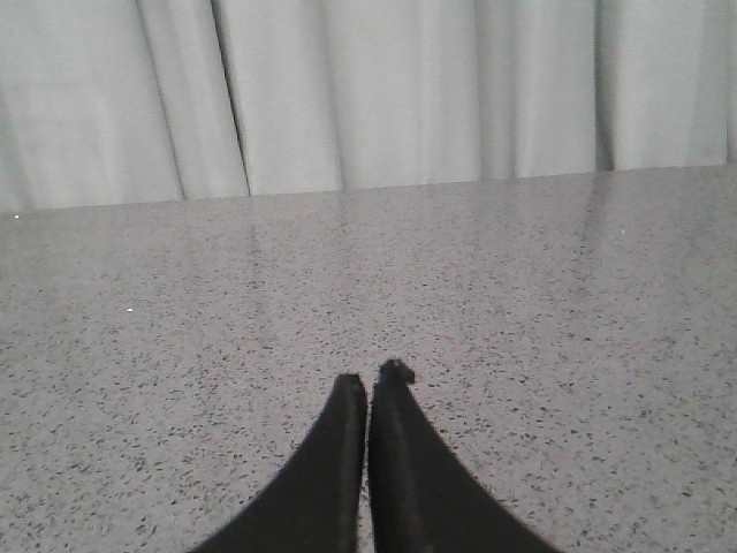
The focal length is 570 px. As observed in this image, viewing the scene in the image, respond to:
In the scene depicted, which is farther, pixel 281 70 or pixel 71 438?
pixel 281 70

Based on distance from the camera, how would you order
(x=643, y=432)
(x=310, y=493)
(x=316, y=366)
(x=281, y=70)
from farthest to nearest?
(x=281, y=70) > (x=316, y=366) > (x=643, y=432) > (x=310, y=493)

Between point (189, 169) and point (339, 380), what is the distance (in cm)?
56.9

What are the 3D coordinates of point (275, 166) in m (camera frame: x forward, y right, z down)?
(0.627, -0.103, -0.096)

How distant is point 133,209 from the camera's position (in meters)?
0.622

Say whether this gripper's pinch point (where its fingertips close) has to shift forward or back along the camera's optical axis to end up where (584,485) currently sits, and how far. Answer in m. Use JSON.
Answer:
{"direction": "forward", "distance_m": 0.106}

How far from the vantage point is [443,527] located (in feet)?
0.216

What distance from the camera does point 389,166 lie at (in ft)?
2.153

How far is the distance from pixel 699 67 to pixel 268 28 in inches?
17.91

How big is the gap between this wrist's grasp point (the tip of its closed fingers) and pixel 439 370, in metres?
0.191

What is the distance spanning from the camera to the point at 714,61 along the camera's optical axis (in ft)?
2.022

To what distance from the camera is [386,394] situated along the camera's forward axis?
101mm

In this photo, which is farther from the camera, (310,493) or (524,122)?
(524,122)

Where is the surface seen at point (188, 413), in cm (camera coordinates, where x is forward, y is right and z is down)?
(28.1, -8.9, 7.8)

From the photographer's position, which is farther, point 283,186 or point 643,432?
point 283,186

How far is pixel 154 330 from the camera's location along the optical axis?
364 mm

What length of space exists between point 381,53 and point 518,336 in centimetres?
39.5

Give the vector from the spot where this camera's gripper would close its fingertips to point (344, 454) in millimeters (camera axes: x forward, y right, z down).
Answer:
(-34, -3, -4)

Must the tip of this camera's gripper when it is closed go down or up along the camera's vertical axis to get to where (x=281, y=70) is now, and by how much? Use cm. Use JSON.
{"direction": "up", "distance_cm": 22.1}

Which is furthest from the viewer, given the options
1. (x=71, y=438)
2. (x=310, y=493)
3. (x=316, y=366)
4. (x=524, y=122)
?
(x=524, y=122)

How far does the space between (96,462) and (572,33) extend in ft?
1.901

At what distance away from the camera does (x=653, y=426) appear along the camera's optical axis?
25.1 cm

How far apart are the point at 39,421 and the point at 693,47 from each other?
66.8cm

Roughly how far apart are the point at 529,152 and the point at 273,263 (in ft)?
1.116

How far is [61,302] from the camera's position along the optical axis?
0.412 m

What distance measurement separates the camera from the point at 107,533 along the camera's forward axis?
0.703 feet

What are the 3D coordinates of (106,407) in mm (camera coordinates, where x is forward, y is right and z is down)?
(290, -133, 78)
